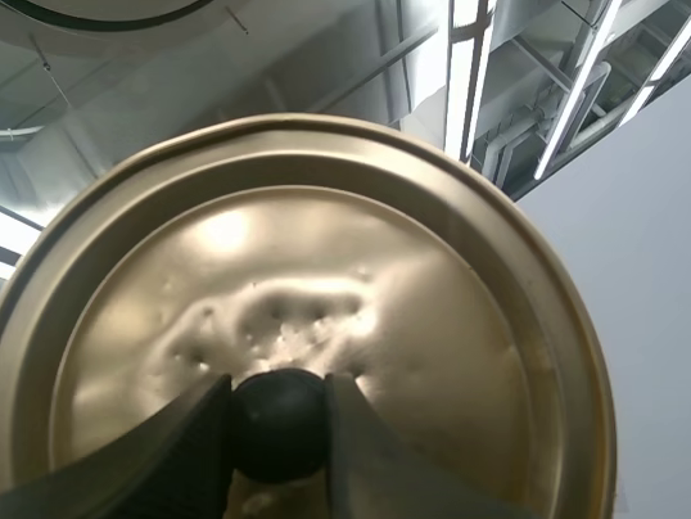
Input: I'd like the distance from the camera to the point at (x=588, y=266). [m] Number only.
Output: 0.722
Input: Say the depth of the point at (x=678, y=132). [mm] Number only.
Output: 726
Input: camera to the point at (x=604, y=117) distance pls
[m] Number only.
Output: 3.330
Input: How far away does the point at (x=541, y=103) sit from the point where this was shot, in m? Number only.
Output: 3.161
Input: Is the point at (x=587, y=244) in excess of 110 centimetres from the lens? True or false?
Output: False.
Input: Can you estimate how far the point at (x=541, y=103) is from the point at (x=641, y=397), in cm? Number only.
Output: 291.7
